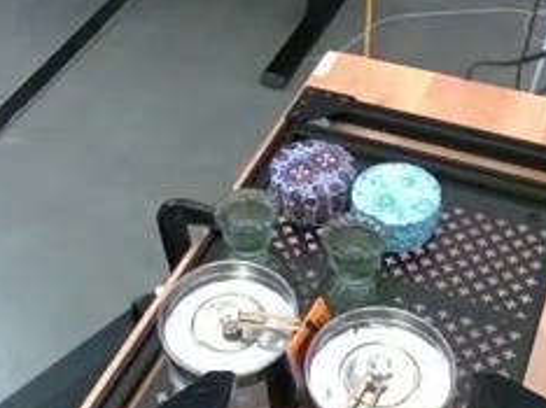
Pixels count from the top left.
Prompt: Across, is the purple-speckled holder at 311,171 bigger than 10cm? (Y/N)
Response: N

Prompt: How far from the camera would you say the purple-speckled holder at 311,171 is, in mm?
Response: 545mm

